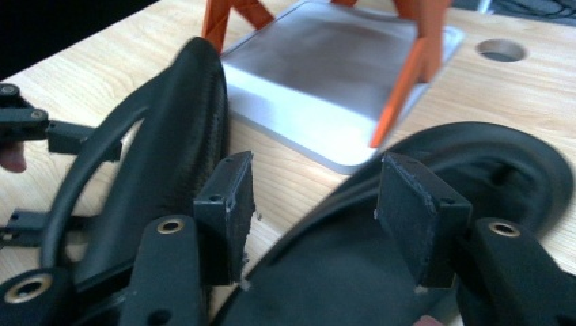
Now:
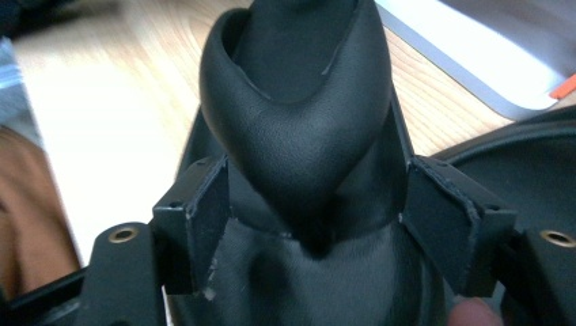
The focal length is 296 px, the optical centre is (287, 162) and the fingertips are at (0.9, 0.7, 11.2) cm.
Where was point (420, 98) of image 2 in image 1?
[275, 182]
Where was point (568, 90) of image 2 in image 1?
[381, 135]
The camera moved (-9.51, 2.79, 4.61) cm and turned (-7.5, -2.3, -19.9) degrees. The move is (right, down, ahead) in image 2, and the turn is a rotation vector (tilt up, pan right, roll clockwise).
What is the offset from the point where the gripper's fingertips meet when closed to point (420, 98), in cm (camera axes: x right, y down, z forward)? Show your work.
Same point in image 1: (275, 182)
Lens distortion: small
With the camera's turn undone = (275, 182) rotated by (7.5, 2.3, 19.9) degrees = (287, 141)
Parallax in x = 287 - 420 = -133 px
Pixels from centre = 287 - 287 = 0 px
Depth = (focal length · move right - pixels from centre · move ahead) / parallax = (296 · (-9.51) - 0 · 4.61) / (-133) = (-2814.96 - 0) / (-133) = -2814.96 / (-133) = 21.2 cm
Right of the camera = (x - centre x) · depth / focal length = (420 - 287) · 21.2 / 296 = 9.5 cm
Down from the camera = (y - centre y) · depth / focal length = (98 - 162) · 21.2 / 296 = -4.6 cm
Offset = (right, down, depth) - fingertips = (9.5, -4.6, 21.2) - (0.9, 0.7, 11.2) = (8.6, -5.3, 10.0) cm
Is that point where the fingertips would close? no
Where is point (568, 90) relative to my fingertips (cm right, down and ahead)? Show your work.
Same point in image 1: (381, 135)
Lens distortion: small
With the camera's turn undone = (381, 135) rotated by (7.5, 2.3, 19.9) degrees = (406, 132)
Parallax in x = 406 - 568 = -162 px
Pixels from centre = 406 - 287 = 119 px
Depth = (focal length · move right - pixels from centre · move ahead) / parallax = (296 · (-9.51) - 119 · 4.61) / (-162) = (-2814.96 - 548.59) / (-162) = -3363.55 / (-162) = 20.8 cm
Right of the camera ≈ 19.9 cm
Down from the camera ≈ -5.1 cm
Offset = (right, down, depth) - fingertips = (19.9, -5.1, 20.8) - (0.9, 0.7, 11.2) = (19.0, -5.8, 9.6) cm
Is that point where the fingertips would close? no
